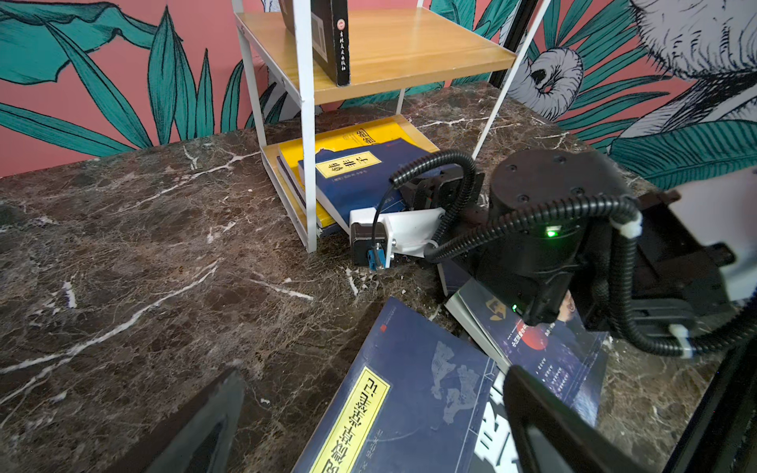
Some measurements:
Operator: Current distance from fingertips to the navy book at [403, 416] in centimeters? Reply in plain English.
Robot: Around 19 centimetres to the navy book at [403, 416].
Operator: Current distance from fingertips to the blue book at [353, 173] in centimeters? Reply in plain English.
Robot: Around 29 centimetres to the blue book at [353, 173].
Operator: Current distance from fingertips to the white shelf post at [526, 41] in centimeters? Reply in plain English.
Robot: Around 39 centimetres to the white shelf post at [526, 41].
Operator: Current distance from fingertips to the yellow label at [353, 431] in centimeters? Reply in plain English.
Robot: Around 18 centimetres to the yellow label at [353, 431].
